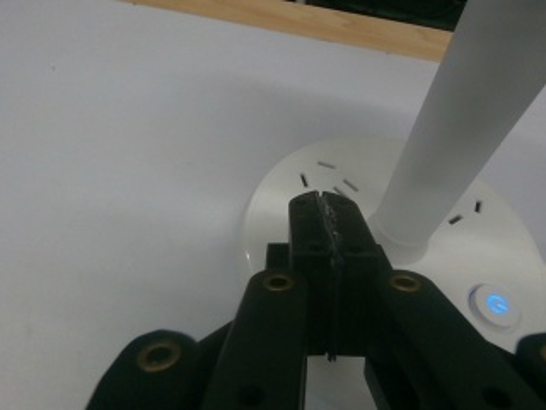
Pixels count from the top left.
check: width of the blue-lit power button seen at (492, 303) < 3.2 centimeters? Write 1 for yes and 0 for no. 1
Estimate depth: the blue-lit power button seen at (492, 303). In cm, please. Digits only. 12.6
